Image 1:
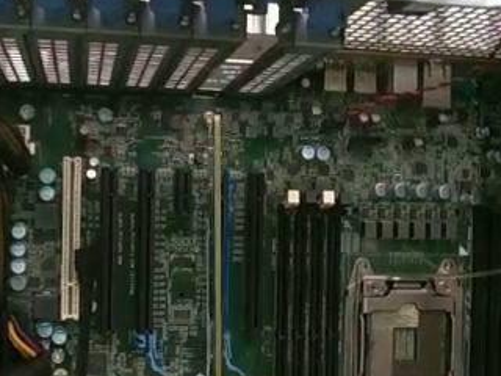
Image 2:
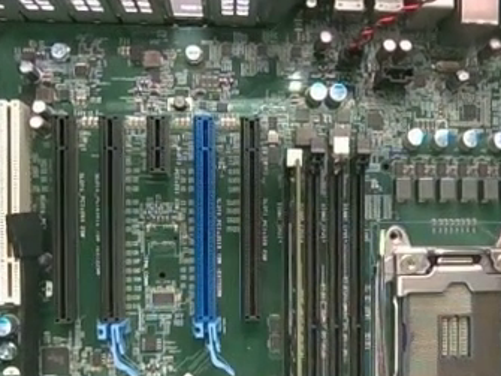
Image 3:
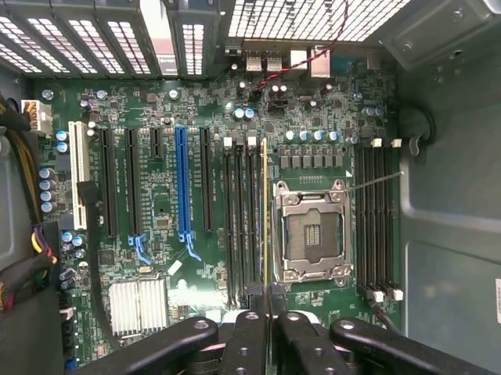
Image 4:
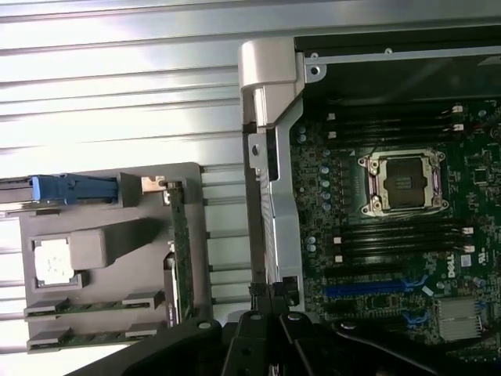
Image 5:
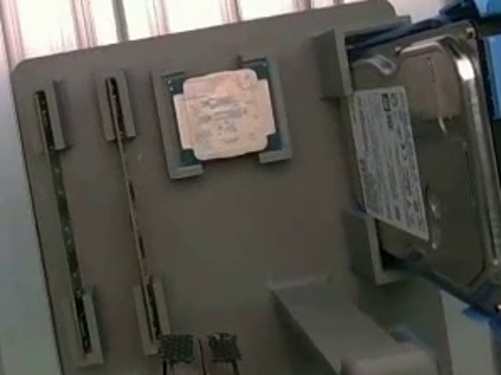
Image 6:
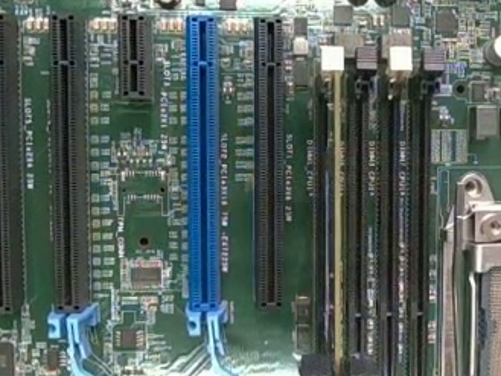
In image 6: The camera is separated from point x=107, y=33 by 19.1 centimetres.
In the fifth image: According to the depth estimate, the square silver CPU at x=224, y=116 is 33.9 centimetres from the camera.
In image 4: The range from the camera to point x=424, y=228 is 35.1 centimetres.
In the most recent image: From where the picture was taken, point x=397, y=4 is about 18.9 centimetres away.
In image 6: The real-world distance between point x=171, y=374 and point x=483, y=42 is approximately 14.8 centimetres.
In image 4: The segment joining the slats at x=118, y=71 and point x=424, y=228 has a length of 40.6 centimetres.
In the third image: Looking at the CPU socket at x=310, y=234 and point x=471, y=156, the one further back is the CPU socket at x=310, y=234.
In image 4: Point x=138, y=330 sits 34.2 centimetres from the camera.
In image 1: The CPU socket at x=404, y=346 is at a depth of 37.5 centimetres.
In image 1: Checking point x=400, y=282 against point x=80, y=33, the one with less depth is point x=80, y=33.
